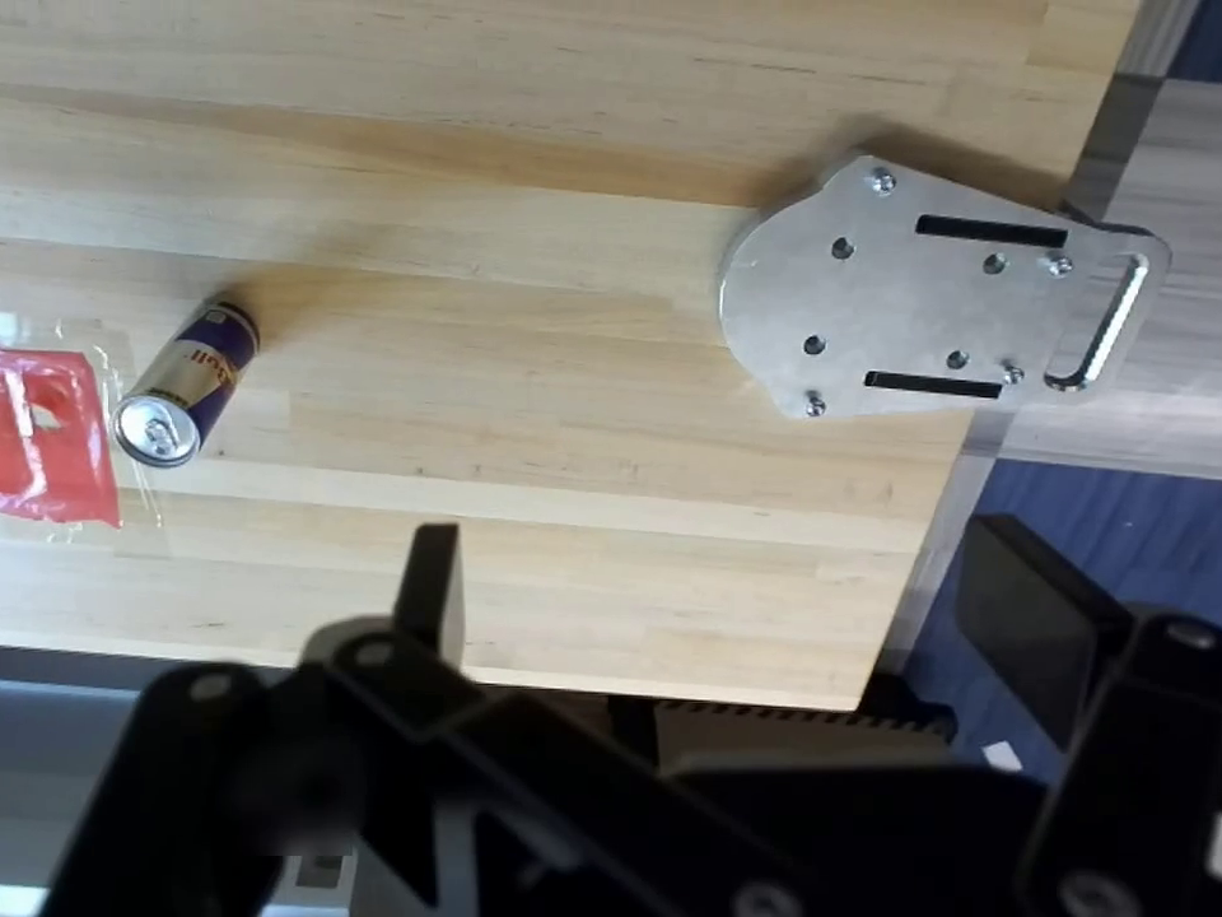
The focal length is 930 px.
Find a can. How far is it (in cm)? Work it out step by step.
Position in the image: (192, 380)
Opposite edges: (154, 358), (223, 409)
Size in pixels = √((223 − 154)² + (409 − 358)²) = 86 px
Physical size ≈ 4.9 cm
Distance = focal length × physical size / size in pixels = 930 × 4.9 / 86 = 53.0 cm
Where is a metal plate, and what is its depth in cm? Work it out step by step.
Position in the image: (898, 301)
Opposite edges: (724, 258), (1119, 363)
Size in pixels = √((1119 − 724)² + (363 − 258)²) = 409 px
Physical size ≈ 28.7 cm
Distance = focal length × physical size / size in pixels = 930 × 28.7 / 409 = 65.3 cm
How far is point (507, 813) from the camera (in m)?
0.088
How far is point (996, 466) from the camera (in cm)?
144.7
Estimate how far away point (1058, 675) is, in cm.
13.2
